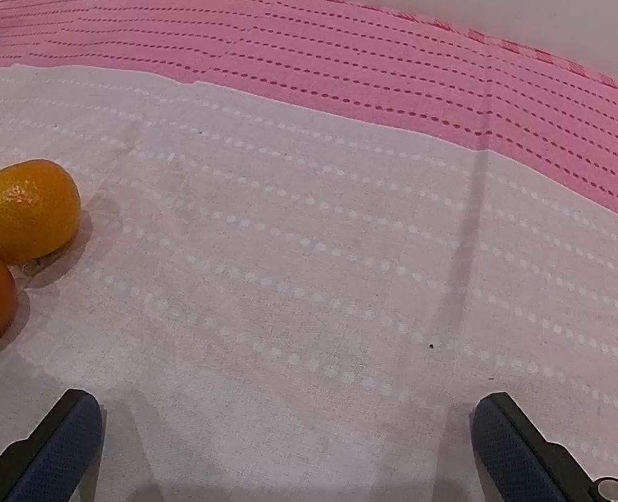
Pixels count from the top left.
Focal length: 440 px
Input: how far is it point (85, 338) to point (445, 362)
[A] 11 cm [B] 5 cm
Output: [A] 11 cm
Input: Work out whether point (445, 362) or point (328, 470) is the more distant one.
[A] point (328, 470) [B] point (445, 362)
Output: [B] point (445, 362)
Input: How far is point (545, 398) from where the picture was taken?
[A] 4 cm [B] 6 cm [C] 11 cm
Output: [C] 11 cm
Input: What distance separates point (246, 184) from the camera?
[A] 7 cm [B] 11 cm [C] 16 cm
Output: [C] 16 cm
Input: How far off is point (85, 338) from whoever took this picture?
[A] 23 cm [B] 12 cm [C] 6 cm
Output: [B] 12 cm
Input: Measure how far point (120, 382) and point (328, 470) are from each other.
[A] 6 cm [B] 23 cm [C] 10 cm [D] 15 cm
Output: [A] 6 cm
